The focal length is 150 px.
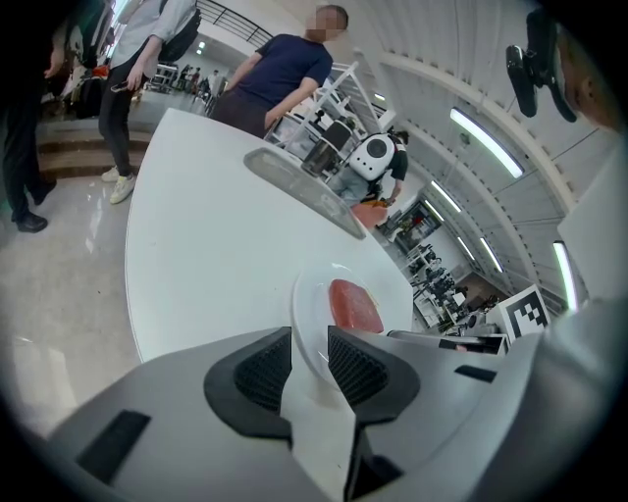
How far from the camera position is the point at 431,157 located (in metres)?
2.677

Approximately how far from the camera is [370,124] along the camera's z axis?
2027mm

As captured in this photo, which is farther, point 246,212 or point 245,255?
point 246,212

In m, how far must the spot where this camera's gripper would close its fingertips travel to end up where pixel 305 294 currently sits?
0.035

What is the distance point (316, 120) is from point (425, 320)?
428.3cm

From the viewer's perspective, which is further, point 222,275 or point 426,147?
point 426,147

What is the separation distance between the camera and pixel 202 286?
3.42 inches

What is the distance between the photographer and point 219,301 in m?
0.089

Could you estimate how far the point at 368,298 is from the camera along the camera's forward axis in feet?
0.552

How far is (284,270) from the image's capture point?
0.146 m

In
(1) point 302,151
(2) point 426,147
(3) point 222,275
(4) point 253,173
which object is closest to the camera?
(3) point 222,275

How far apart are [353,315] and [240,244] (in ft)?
0.428

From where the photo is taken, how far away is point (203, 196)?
136 mm

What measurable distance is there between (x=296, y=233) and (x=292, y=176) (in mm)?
240

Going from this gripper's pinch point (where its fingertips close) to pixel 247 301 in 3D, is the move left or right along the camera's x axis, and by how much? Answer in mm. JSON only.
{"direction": "left", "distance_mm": 55}

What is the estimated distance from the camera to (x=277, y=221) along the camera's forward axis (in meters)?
0.194

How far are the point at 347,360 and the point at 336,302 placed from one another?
0.249ft

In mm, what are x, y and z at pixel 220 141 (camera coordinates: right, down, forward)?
(-199, -240, 252)

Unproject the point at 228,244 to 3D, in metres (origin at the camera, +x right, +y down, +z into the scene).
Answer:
(-0.074, -0.006, 0.122)

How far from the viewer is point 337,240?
11.01 inches

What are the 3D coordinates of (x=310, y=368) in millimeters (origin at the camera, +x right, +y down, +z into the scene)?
(-1, 86, 93)

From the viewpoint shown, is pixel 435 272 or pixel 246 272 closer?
pixel 246 272

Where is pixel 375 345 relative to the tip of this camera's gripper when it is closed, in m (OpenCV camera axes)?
(0.027, -0.002, -0.040)

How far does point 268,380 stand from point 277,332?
3.2cm

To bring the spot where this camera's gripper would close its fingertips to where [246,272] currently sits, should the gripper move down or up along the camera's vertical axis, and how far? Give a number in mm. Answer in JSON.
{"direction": "up", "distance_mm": 36}

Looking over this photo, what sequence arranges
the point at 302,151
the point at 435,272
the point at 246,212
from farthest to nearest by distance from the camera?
the point at 435,272
the point at 302,151
the point at 246,212

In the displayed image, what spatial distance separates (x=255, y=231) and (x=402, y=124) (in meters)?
4.264
